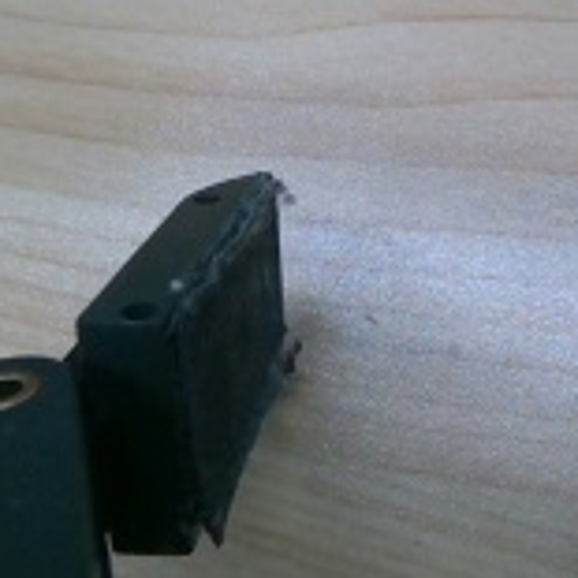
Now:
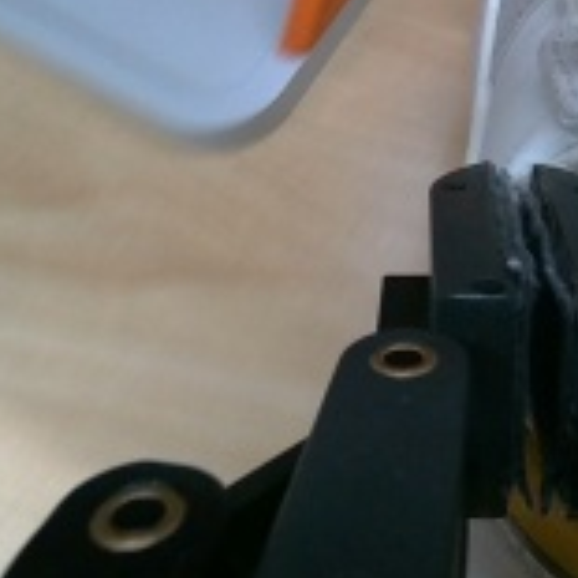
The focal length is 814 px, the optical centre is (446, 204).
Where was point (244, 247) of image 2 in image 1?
out of view
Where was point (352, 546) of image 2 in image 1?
on the gripper
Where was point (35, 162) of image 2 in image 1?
out of view
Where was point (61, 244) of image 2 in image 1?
out of view
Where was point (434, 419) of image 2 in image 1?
on the gripper
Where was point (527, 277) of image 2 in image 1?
on the gripper
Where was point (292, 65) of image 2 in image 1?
out of view
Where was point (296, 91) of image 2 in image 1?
out of view
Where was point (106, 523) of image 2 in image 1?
on the gripper
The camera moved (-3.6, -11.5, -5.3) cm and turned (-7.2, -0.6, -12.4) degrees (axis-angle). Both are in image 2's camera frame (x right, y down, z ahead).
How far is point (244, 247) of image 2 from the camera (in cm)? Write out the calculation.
In image 1: out of view, so can't triangulate
Depth by eye ≈ 19.5 cm
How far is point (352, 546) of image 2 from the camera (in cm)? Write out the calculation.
In image 1: it moves with the camera, so can't triangulate
Depth by eye ≈ 5.3 cm
